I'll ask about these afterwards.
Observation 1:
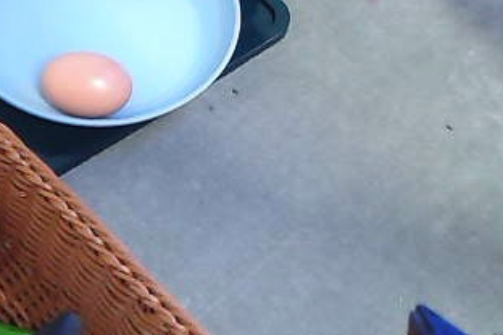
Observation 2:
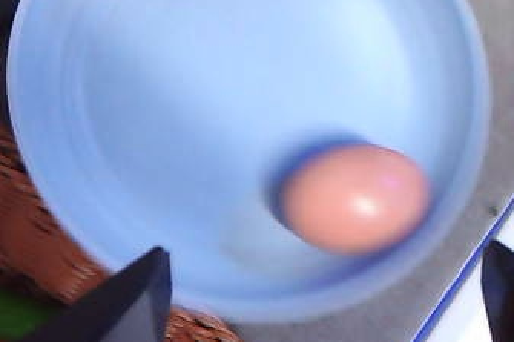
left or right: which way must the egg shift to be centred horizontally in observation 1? right
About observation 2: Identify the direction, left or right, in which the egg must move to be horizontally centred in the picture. left
